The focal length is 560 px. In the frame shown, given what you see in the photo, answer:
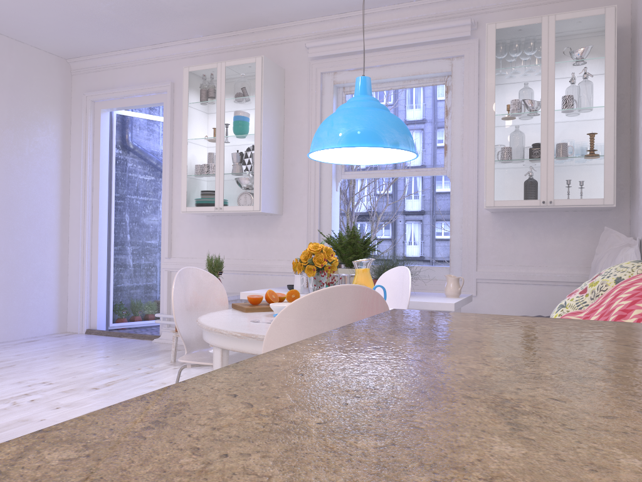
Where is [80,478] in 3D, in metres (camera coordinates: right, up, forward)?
(-0.10, -0.10, 0.24)

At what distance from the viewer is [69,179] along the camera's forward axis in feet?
19.8

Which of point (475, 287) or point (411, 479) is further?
point (475, 287)

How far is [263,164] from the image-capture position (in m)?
4.66

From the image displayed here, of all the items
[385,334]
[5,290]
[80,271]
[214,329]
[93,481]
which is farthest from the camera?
[80,271]

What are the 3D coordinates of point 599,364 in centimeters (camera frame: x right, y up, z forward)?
(25, -11, 49)

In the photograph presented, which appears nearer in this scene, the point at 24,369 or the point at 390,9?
the point at 24,369

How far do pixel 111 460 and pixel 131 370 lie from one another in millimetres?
4244

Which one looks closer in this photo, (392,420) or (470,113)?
(392,420)

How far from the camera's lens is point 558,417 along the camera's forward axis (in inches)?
13.2

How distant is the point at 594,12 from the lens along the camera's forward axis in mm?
3655

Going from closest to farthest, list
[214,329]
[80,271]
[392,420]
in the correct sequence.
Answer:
[392,420]
[214,329]
[80,271]

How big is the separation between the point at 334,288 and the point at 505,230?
305 cm

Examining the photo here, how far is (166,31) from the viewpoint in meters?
5.17

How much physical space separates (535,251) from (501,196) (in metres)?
0.59

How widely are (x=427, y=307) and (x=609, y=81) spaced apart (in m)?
1.90

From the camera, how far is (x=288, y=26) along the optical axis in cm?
494

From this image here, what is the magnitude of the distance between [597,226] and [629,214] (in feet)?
0.71

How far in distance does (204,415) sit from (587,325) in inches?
23.8

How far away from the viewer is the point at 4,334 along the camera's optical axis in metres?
5.33

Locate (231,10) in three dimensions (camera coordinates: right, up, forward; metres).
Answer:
(-0.75, 1.94, 4.69)

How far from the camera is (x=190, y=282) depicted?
8.80ft

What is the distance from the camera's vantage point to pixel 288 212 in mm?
4965
